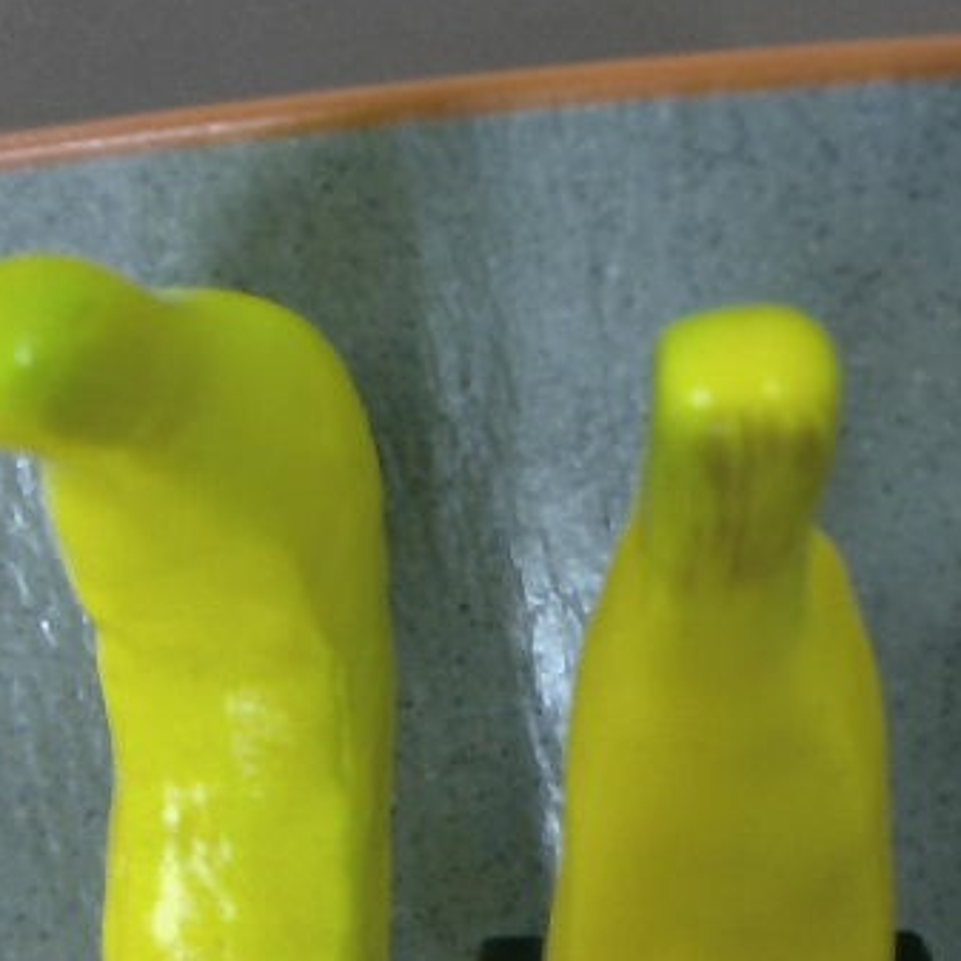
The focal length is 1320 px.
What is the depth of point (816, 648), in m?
0.116
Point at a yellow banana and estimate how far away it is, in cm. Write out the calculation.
Pixel: (722, 739)
Edges: (588, 637), (868, 637)
Apparent size = 868 - 588 = 280 px
True size ~ 2.6 cm
Distance = focal length * true size / apparent size = 1320 * 2.6 / 280 = 12.3 cm
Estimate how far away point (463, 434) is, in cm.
16.0
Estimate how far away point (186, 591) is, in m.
0.133
